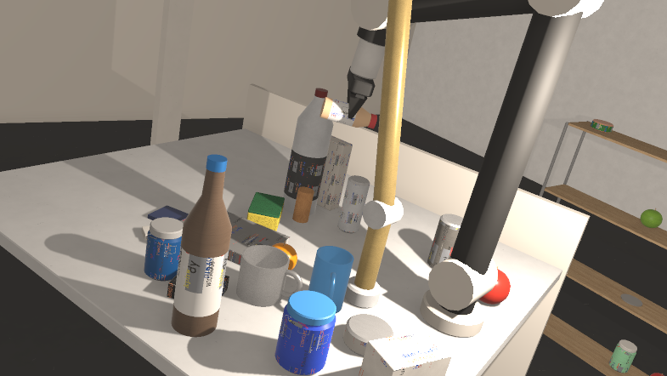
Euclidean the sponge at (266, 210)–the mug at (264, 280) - 326 millimetres
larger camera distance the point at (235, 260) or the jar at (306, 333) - the point at (235, 260)
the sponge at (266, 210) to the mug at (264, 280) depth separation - 304 millimetres
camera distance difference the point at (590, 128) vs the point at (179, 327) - 1502 millimetres
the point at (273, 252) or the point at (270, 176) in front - the point at (273, 252)
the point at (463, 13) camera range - 1036 millimetres
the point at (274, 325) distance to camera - 1047 millimetres
